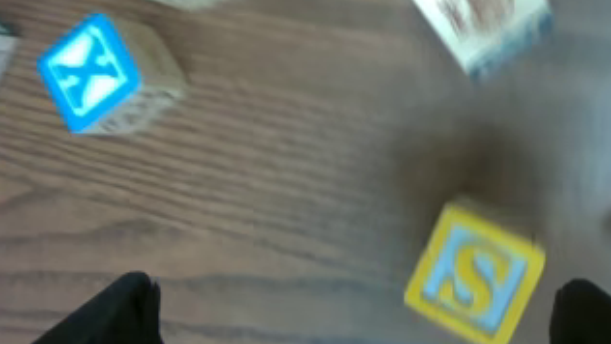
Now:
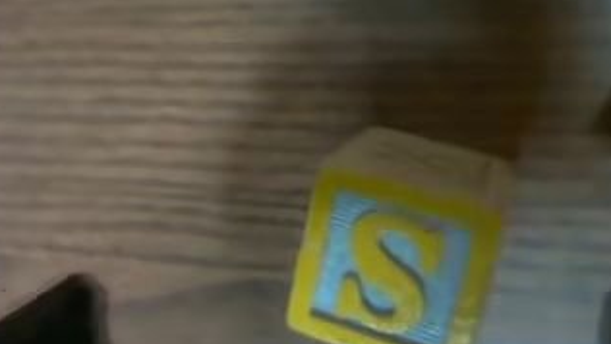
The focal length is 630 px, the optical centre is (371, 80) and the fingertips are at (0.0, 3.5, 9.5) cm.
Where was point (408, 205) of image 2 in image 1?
[493, 242]
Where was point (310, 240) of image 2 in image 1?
[430, 252]
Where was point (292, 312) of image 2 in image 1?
[408, 293]
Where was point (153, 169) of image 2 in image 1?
[305, 192]
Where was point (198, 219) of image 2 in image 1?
[328, 232]
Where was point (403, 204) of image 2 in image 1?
[490, 240]
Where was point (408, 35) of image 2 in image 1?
[499, 143]
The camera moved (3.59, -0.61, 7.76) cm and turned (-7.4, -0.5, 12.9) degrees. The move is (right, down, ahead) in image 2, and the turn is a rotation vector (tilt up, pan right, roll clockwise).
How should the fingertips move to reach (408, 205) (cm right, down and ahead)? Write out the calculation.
Same point in image 1: (493, 242)
Lens distortion: small
With the camera's turn undone = (493, 242) rotated by (7.4, 0.5, -12.9) degrees = (519, 127)
Shift in x = 519 − 408 = 111 px
Pixels from centre = 519 − 371 = 148 px
Depth = (focal length × move right − pixels from centre × move ahead) / shift = (630 × 3.59 − 148 × 7.76) / 111 = (2261.7 − 1148.48) / 111 = 1113.22 / 111 = 10.0 cm
Right of the camera = (x − centre x) × depth / focal length = (408 − 371) × 10.0 / 630 = 0.6 cm
Down from the camera = (y − centre y) × depth / focal length = (205 − 80) × 10.0 / 630 = 2.0 cm
From the fingertips = (right, down, depth) − fingertips = (0.6, 2.0, 10.0) − (0.0, 3.5, 9.5) = (0.6, -1.5, 0.5) cm
Would the fingertips close on that exact spot? maybe
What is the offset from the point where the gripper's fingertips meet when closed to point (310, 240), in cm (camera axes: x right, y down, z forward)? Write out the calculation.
Same point in image 1: (430, 252)
Lens distortion: small
With the camera's turn undone = (430, 252) rotated by (7.4, 0.5, -12.9) degrees = (461, 150)
Shift in x = 461 − 310 = 151 px
Pixels from centre = 461 − 371 = 90 px
Depth = (focal length × move right − pixels from centre × move ahead) / shift = (630 × 3.59 − 90 × 7.76) / 151 = (2261.7 − 698.4) / 151 = 1563.3 / 151 = 10.4 cm
Right of the camera = (x − centre x) × depth / focal length = (310 − 371) × 10.4 / 630 = -1.0 cm
Down from the camera = (y − centre y) × depth / focal length = (240 − 80) × 10.4 / 630 = 2.6 cm
From the fingertips = (right, down, depth) − fingertips = (-1.0, 2.6, 10.4) − (0.0, 3.5, 9.5) = (-1.0, -0.9, 0.9) cm
Would the fingertips close on that exact spot? maybe
